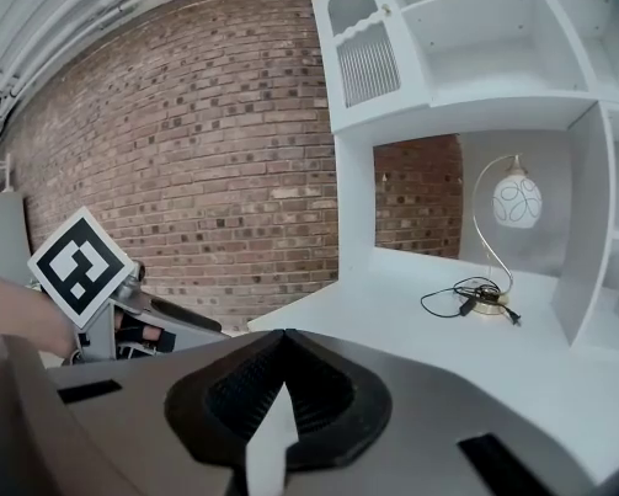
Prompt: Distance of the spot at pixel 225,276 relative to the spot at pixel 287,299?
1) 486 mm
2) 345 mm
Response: 2)

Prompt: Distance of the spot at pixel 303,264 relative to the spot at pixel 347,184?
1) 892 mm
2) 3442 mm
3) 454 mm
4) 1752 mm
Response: 3)

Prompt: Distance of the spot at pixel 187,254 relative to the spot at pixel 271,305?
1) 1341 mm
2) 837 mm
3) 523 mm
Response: 3)

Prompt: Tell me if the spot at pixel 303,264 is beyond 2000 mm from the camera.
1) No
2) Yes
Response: 1)

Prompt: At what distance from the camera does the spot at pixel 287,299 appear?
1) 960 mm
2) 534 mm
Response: 1)

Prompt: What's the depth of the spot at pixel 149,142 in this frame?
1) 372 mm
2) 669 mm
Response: 2)

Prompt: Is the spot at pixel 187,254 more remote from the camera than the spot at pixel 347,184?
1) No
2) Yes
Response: 2)

